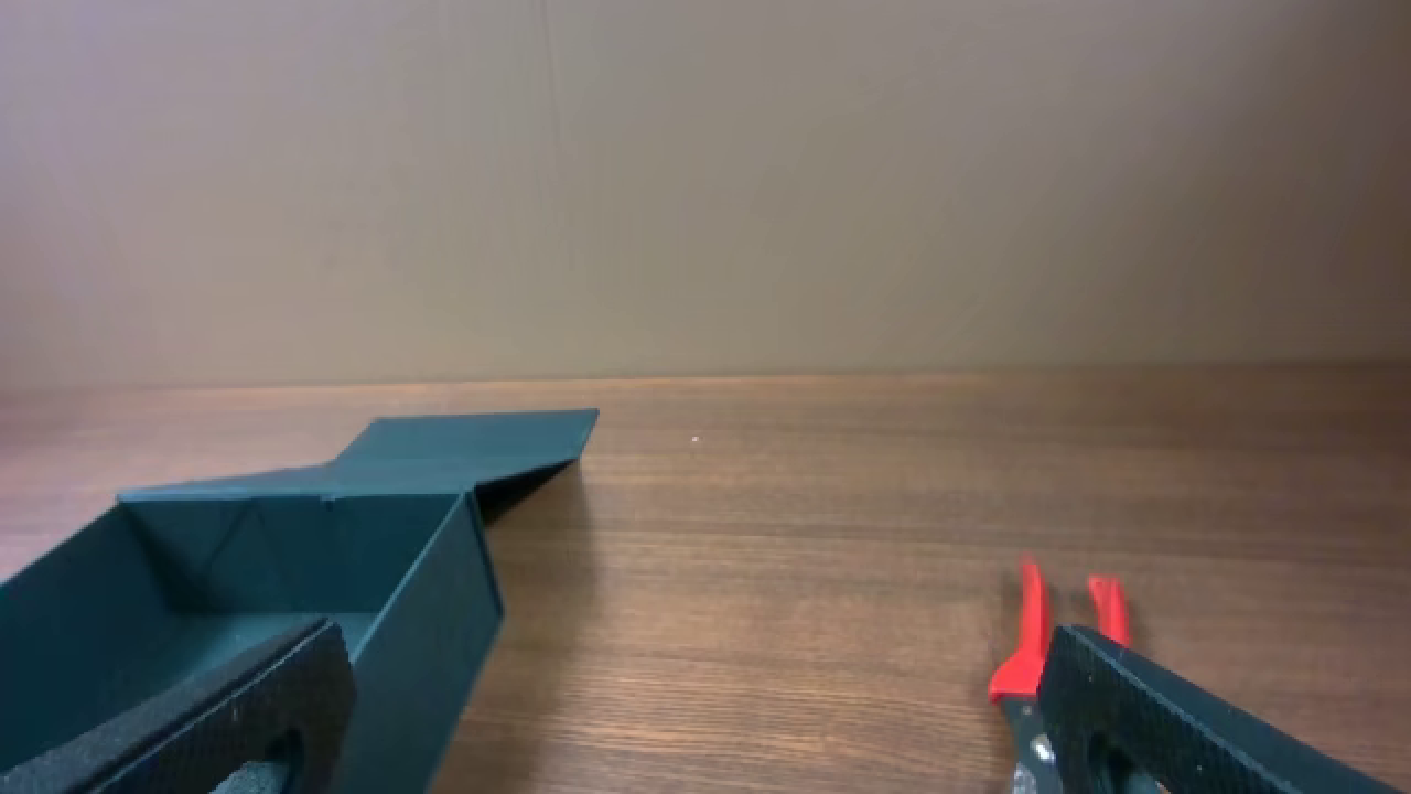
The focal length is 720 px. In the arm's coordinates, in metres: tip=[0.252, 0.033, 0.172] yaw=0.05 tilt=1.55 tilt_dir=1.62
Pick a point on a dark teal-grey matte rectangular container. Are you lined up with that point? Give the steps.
Dark teal-grey matte rectangular container: pixel (419, 596)
Spot straight below the gripper: below the picture
Gap right in the picture ≈ -0.126 m
Gap up in the picture ≈ 0.159 m
Picture right, in the arm's axes = (cos(yaw), sin(yaw)) = (cos(0.05), sin(0.05)) = (0.999, 0.050)
Picture up, in the arm's axes = (-sin(yaw), cos(yaw)) = (-0.050, 0.999)
Move = gap right · picture right + gap up · picture up = -0.126 · (0.999, 0.050) + 0.159 · (-0.050, 0.999) = (-0.134, 0.153) m
Goal = tip + move = (0.252, 0.033) + (-0.134, 0.153) = (0.118, 0.186) m
Distance to move = √((-0.134)² + 0.153²) = 0.203 m
Lined up (within 0.02 m)? 0.203 ≥ 0.02, so no
